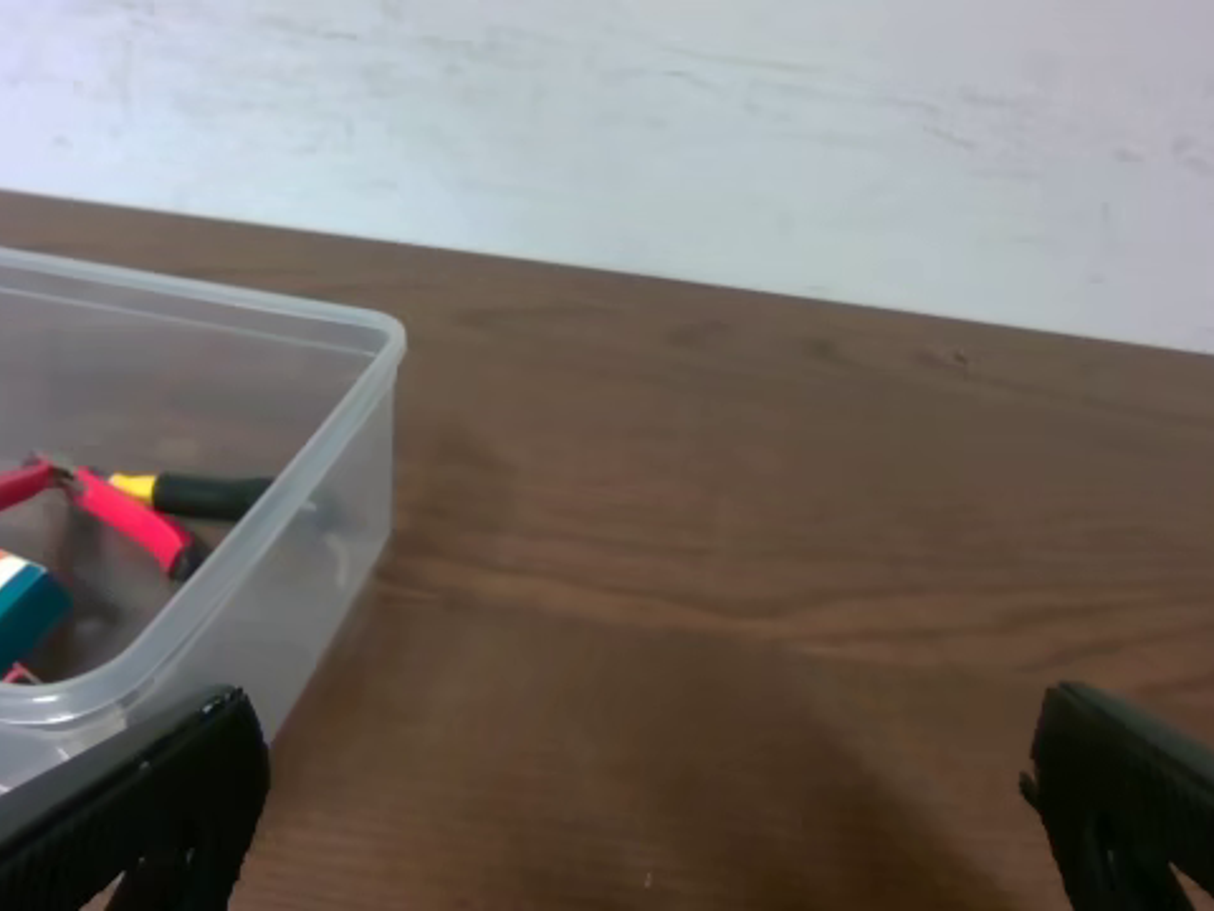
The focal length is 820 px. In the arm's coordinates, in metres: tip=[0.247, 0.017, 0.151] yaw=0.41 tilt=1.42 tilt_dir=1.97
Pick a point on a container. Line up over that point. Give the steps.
Container: pixel (8, 353)
Spot straight below the gripper: below the picture
Gap right in the picture ≈ -0.262 m
Gap up in the picture ≈ 0.252 m
Picture right, in the arm's axes = (cos(yaw), sin(yaw)) = (cos(0.41), sin(0.41)) = (0.917, 0.399)
Picture up, in the arm's axes = (-sin(yaw), cos(yaw)) = (-0.399, 0.917)
Move = gap right × picture right + gap up × picture up = -0.262 × (0.917, 0.399) + 0.252 × (-0.399, 0.917) = (-0.341, 0.127) m
New position = tip + move = (0.247, 0.017) + (-0.341, 0.127) = (-0.094, 0.144) m
Length of the move = √((-0.341)² + 0.127²) = 0.364 m
Lined up to begin with (within 0.02 m)? 0.364 ≥ 0.02, so no
